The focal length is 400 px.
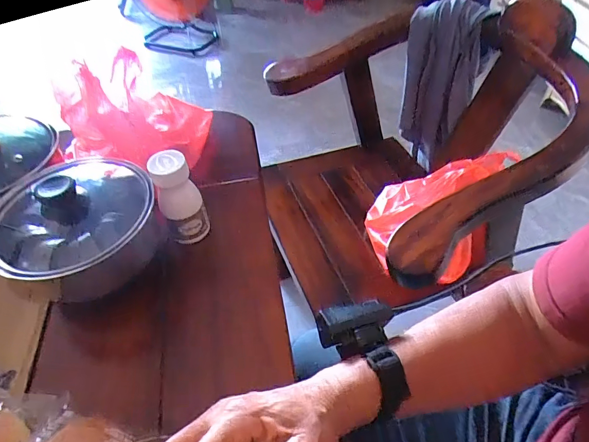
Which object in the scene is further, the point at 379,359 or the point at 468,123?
the point at 468,123

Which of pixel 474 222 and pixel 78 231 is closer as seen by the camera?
pixel 78 231

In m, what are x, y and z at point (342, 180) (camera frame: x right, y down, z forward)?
(0.115, -0.097, 0.946)

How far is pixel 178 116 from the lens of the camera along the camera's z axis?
1.978ft

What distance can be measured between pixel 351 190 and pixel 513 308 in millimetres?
611

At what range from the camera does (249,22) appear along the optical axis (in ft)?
5.699

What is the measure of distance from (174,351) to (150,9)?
236.7 cm

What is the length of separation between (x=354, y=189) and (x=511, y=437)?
600mm

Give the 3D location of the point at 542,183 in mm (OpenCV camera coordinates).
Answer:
(336, -50, 536)

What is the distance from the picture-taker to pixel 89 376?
500mm

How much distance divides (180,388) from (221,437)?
0.312m

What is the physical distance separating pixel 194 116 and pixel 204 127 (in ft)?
0.074

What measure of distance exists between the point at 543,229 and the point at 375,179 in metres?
0.625

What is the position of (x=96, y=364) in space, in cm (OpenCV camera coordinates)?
(-24.8, 18.0, 50.3)

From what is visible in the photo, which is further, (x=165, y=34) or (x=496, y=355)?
(x=165, y=34)

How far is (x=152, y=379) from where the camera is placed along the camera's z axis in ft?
1.743

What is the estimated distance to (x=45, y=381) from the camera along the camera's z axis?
47.5 cm

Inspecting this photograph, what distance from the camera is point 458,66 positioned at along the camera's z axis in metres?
0.749

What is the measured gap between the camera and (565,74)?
595mm

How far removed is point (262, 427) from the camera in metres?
0.269

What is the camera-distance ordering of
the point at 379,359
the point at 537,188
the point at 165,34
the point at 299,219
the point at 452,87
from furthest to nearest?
the point at 165,34 → the point at 299,219 → the point at 452,87 → the point at 537,188 → the point at 379,359

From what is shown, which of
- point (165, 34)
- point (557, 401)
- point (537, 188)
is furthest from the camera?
point (165, 34)

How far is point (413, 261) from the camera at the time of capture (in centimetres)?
51.9
